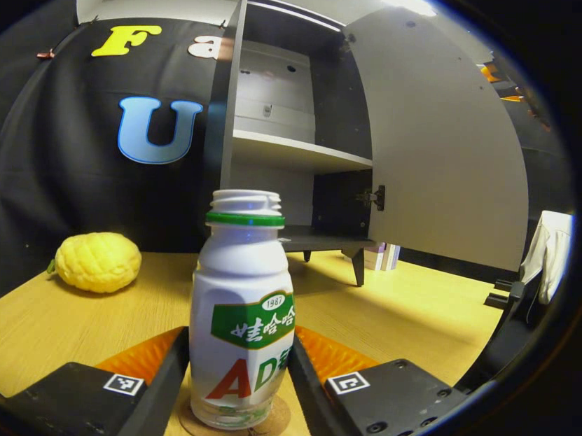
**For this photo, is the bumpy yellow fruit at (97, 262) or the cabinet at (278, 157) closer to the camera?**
the bumpy yellow fruit

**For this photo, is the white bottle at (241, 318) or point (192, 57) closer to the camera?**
the white bottle at (241, 318)

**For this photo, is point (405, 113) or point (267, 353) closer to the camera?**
point (267, 353)

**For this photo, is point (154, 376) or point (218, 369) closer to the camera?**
point (154, 376)

